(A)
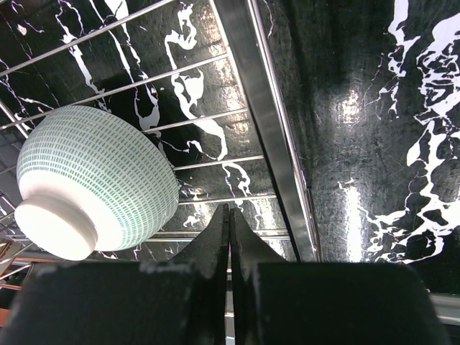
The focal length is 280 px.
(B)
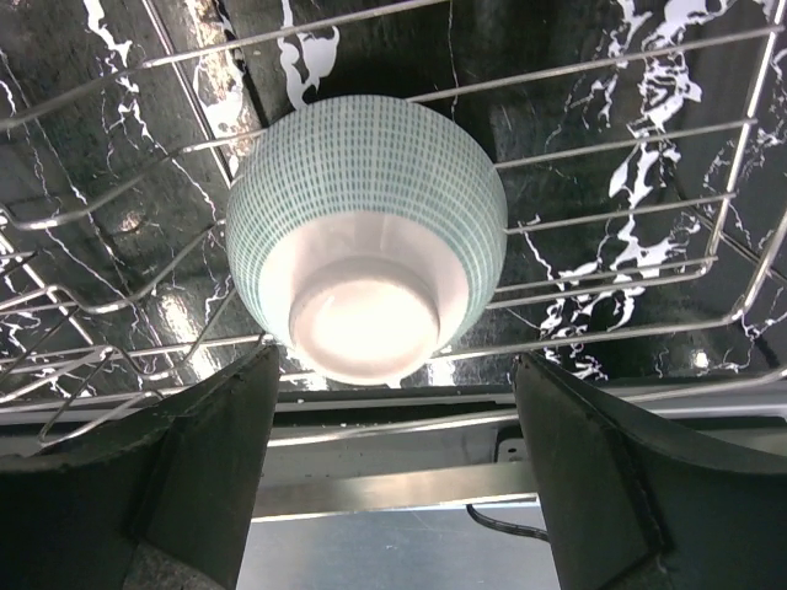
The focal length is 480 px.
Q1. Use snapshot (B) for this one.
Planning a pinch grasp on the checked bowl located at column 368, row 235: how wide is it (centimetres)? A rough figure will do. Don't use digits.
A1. ten centimetres

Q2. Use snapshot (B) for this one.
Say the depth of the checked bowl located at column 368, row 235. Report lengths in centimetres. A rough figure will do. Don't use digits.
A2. fourteen centimetres

